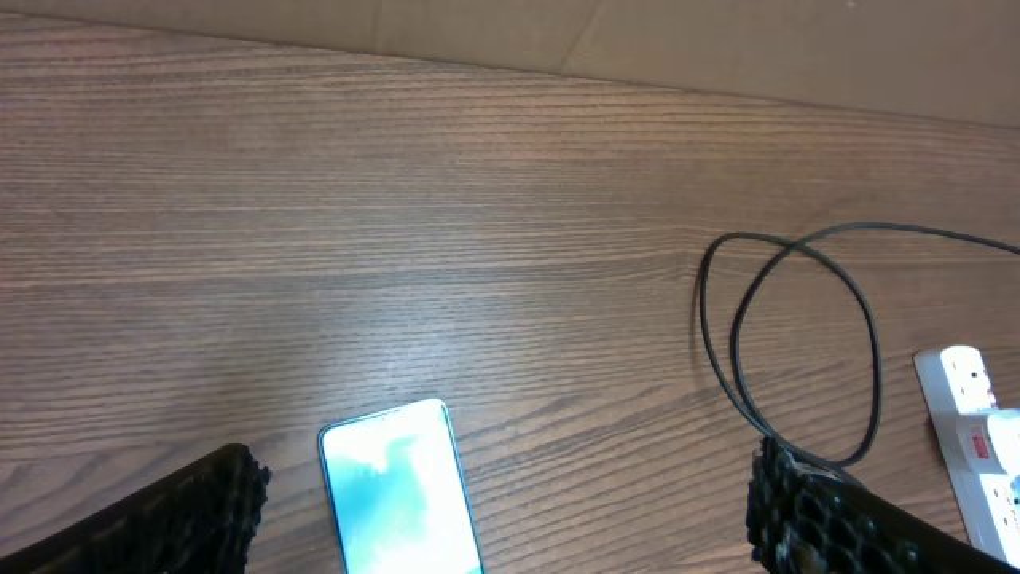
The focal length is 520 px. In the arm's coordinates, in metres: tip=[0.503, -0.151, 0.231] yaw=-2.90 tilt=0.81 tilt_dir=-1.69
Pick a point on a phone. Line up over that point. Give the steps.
Phone: pixel (391, 464)
Where the gripper would land: (372, 448)
Gap right in the picture ≈ 0.011 m
Gap up in the picture ≈ -0.010 m
Picture right, in the arm's axes = (cos(yaw), sin(yaw)) = (cos(-2.90), sin(-2.90)) = (-0.971, -0.239)
Picture up, in the arm's axes = (-sin(yaw), cos(yaw)) = (0.239, -0.971)
Move = gap right × picture right + gap up × picture up = 0.011 × (-0.971, -0.239) + (-0.010) × (0.239, -0.971) = (-0.013, 0.007) m
Target = tip + move = (0.503, -0.151) + (-0.013, 0.007) = (0.490, -0.144) m
Length of the move = √((-0.013)² + 0.007²) = 0.015 m
Lined up to begin with (within 0.02 m)? 0.015 < 0.02, so yes
